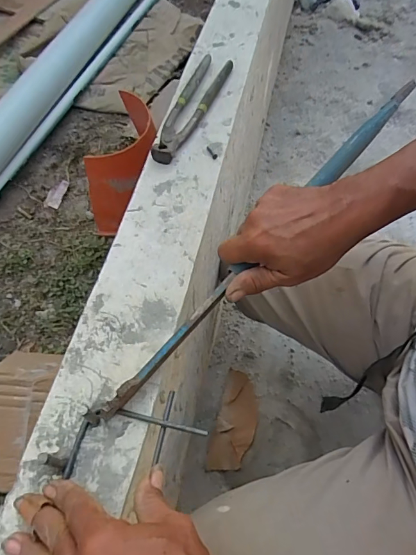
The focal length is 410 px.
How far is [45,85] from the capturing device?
3.316ft

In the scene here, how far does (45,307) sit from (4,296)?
0.088 metres

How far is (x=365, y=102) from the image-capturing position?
1223 millimetres

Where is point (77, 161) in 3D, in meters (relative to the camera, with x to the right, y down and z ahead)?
(-0.300, -0.267, 0.939)

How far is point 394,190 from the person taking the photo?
359 millimetres

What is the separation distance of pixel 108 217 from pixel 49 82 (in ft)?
1.633

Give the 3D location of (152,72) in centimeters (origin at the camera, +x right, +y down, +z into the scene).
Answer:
(-14.1, -51.9, 103.1)

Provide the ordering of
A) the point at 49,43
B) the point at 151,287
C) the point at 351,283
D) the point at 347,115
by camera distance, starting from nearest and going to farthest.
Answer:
the point at 151,287, the point at 351,283, the point at 49,43, the point at 347,115

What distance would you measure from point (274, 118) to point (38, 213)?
720mm

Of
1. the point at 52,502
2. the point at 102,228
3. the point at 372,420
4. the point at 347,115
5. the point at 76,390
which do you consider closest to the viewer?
the point at 52,502

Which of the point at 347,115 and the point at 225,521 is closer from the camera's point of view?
the point at 225,521

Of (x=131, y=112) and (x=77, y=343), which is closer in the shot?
(x=77, y=343)

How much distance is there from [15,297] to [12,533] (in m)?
0.530

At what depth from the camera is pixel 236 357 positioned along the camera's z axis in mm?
802

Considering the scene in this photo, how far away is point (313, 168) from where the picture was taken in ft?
3.603

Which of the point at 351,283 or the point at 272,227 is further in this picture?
the point at 351,283

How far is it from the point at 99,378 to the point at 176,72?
2.890 ft

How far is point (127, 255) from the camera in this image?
453 mm

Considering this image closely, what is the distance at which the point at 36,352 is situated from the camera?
71.6 centimetres

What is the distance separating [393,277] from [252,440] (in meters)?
0.375

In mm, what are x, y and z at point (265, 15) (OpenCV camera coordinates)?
(100, -463, 719)

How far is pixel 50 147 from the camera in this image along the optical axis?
3.193 ft

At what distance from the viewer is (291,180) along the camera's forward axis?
1065 mm
